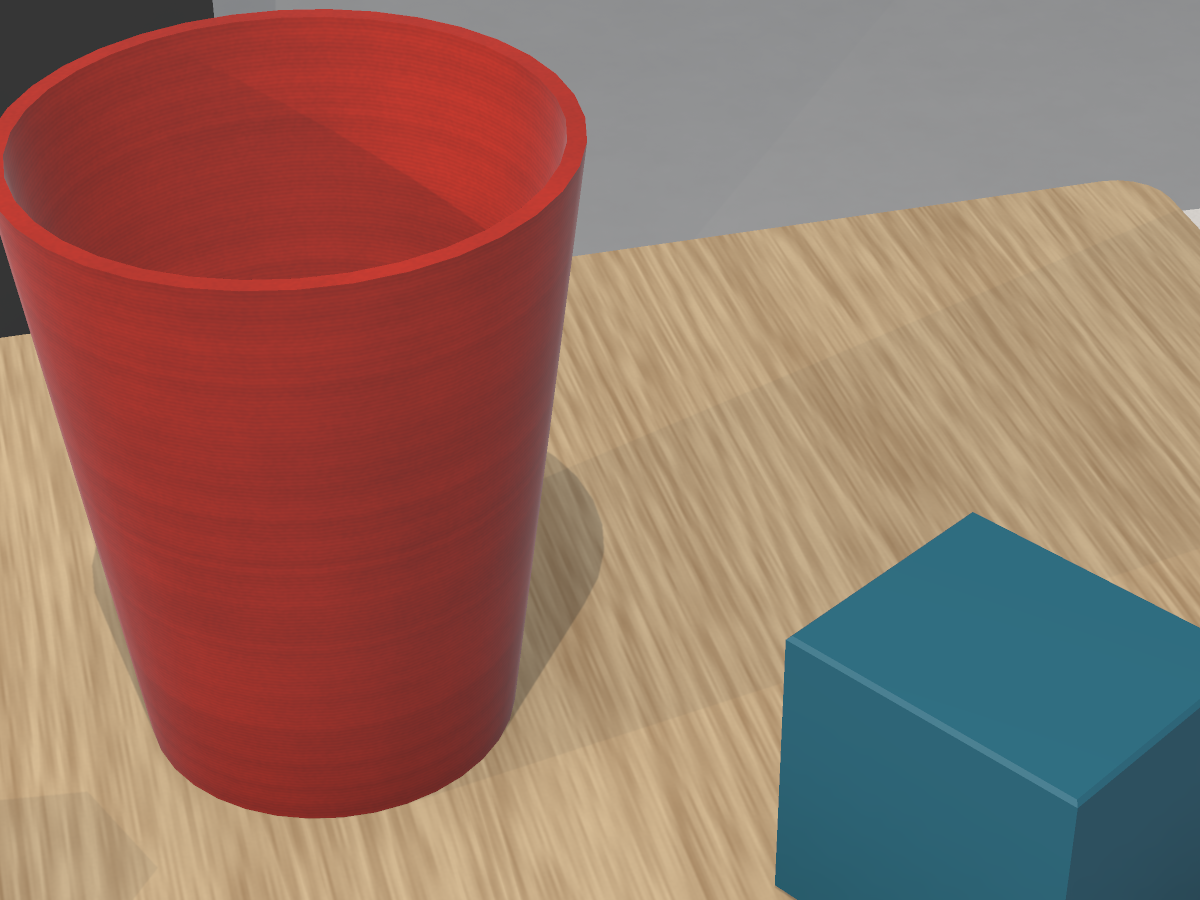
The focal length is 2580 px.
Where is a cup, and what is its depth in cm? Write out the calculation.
Location: (307, 414)
Opposite edges: (44, 377), (547, 442)
Size in the image = sqrt((547 - 44)^2 + (442 - 377)^2) = 507 px
Actual size: about 7.8 cm
Distance = focal length * actual size / size in the image = 2580 * 7.8 / 507 = 39.7 cm
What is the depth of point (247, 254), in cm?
44.0
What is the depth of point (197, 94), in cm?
42.5
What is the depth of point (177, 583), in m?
0.40
